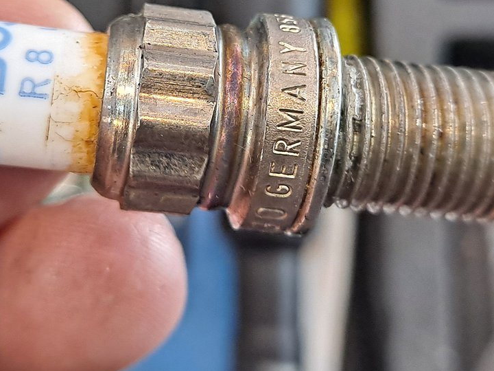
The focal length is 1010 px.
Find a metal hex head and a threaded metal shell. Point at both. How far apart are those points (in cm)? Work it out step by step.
Metal hex head: at (158, 108), depth ≈ 7.2 cm
Threaded metal shell: at (476, 144), depth ≈ 8.0 cm
Gap in the image plane ≈ 2.4 cm
Depth gap = 8.0 − 7.2 = 0.8 cm
Distance = √(gap in the image plane² + depth gap²) = √(2.4² + 0.8²) = 2.5 cm
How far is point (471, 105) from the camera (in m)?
0.081
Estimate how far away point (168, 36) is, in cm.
7.4
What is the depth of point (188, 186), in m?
0.074
